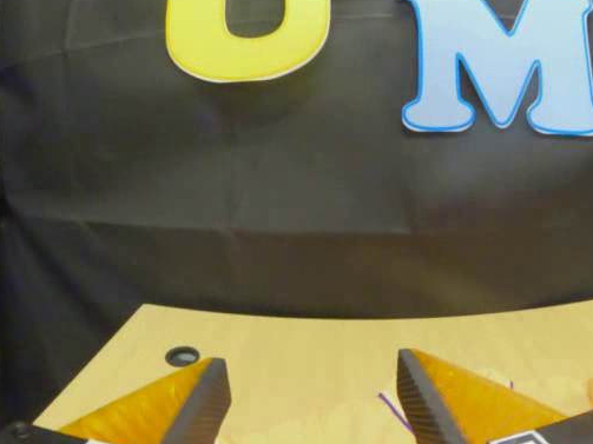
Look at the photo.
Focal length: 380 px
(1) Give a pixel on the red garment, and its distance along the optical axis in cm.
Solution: I can't answer that: there isn't a red garment in the photo.
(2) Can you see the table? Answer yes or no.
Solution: Yes
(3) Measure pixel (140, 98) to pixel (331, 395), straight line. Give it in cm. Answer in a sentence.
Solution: I get 65.6 centimetres.
